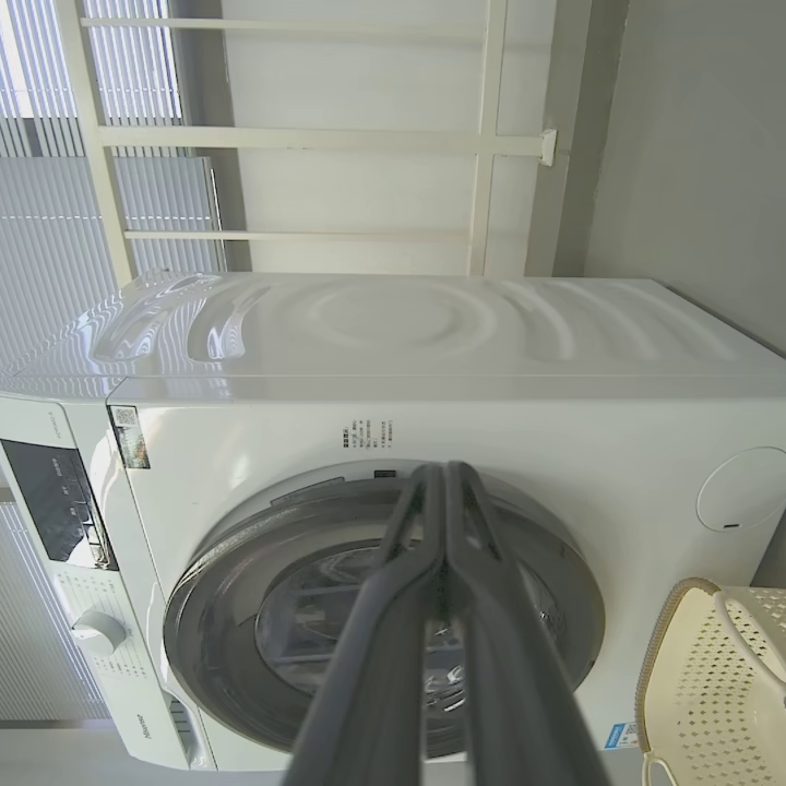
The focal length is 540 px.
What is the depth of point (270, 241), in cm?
113.6
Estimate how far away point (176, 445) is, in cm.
47.2
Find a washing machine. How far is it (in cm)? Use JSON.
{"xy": [216, 427], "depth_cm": 46.5}
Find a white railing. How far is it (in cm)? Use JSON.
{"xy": [484, 143], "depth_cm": 105.8}
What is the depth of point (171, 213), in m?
1.084
